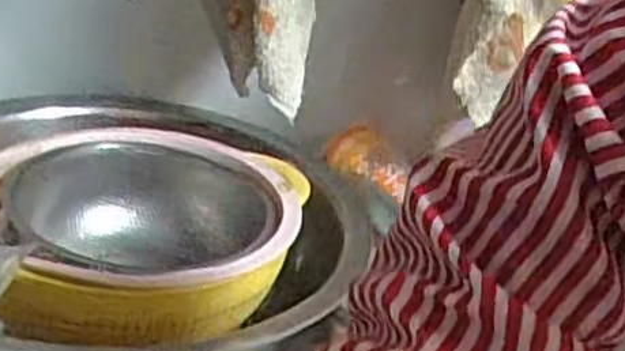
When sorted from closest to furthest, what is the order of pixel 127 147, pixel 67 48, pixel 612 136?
pixel 612 136 → pixel 127 147 → pixel 67 48

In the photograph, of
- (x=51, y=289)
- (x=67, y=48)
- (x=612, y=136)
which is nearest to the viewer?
(x=612, y=136)

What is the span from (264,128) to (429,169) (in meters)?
0.458

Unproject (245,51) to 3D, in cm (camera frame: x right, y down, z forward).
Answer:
(-5.0, -9.6, 68.8)

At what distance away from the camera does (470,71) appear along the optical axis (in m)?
0.680

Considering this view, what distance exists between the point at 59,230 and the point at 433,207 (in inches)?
18.06

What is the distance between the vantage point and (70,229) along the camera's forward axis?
0.717 meters

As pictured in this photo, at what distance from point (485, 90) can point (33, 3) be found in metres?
0.512

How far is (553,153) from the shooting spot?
295mm

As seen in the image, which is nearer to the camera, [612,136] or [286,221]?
[612,136]

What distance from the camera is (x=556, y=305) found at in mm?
305

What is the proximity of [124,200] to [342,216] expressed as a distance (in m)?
0.169

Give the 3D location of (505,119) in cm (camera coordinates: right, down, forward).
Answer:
(7.3, -2.1, 33.2)

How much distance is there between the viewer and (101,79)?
99.8 cm

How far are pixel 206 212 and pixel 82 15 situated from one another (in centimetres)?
32.8

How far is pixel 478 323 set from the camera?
306 mm

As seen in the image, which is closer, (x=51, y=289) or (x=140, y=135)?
(x=51, y=289)

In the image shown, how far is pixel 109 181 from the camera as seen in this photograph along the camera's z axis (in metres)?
0.710

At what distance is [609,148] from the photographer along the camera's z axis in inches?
11.36

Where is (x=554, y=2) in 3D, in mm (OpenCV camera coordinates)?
(189, -136, 678)

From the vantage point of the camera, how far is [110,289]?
1.850 feet

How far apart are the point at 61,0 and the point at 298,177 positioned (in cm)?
36.5
